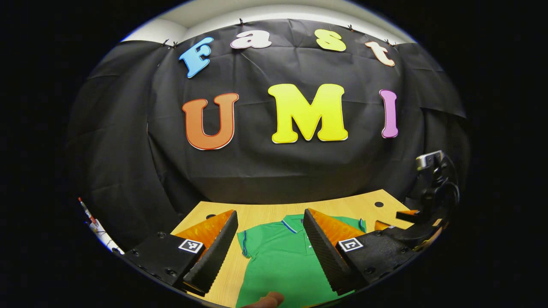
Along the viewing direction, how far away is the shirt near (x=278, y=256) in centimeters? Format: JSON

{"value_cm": 31.9}

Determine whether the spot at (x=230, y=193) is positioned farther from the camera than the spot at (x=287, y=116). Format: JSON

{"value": true}

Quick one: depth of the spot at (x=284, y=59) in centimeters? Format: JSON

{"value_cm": 48.8}

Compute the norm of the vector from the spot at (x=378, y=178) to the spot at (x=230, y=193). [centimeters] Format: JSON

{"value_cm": 78.8}

